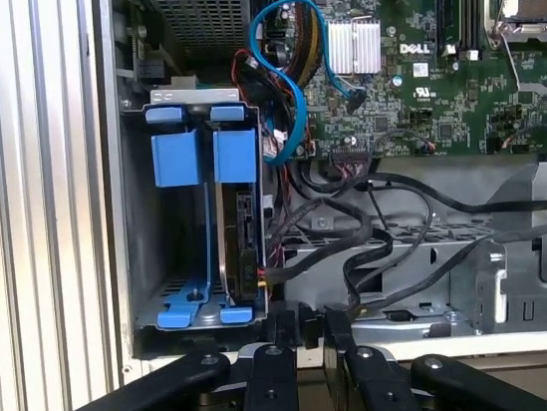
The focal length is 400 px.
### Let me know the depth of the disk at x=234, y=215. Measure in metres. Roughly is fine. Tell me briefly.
Roughly 0.21m from the viewpoint.

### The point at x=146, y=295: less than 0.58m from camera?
Yes

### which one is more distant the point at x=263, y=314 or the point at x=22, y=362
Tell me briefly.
the point at x=22, y=362

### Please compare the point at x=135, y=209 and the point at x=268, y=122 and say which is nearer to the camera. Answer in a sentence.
The nearer one is the point at x=135, y=209.

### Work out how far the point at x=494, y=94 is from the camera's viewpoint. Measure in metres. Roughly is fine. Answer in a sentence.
That's 0.34m.

